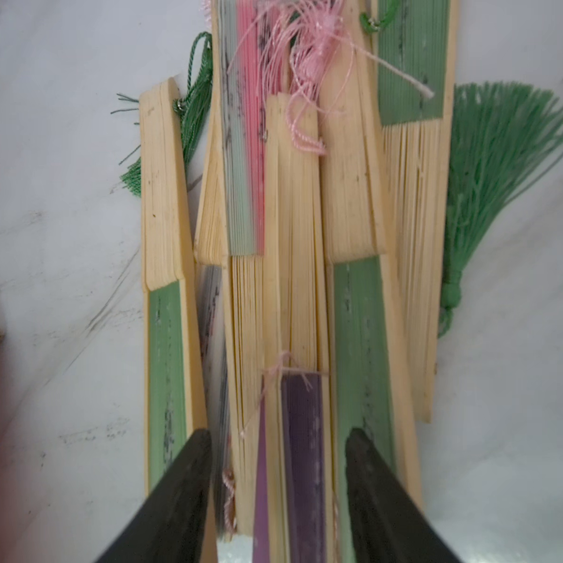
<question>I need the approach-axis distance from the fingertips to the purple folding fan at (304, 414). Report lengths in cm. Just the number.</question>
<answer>1.3</answer>
